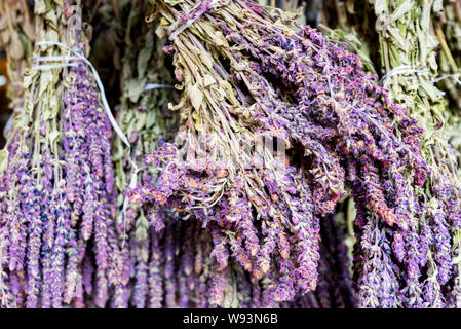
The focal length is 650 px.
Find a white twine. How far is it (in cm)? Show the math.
Pixel: (103, 101)
Edge pixels: (53, 41), (123, 245)
Size in the image = √((123 - 53)² + (245 - 41)²) = 216 px
True size ≈ 19.0 cm
Depth = focal length × true size / size in the image = 650 × 19.0 / 216 = 57.2 cm
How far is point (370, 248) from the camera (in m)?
0.511
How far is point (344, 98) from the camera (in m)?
0.500
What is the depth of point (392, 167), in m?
0.503
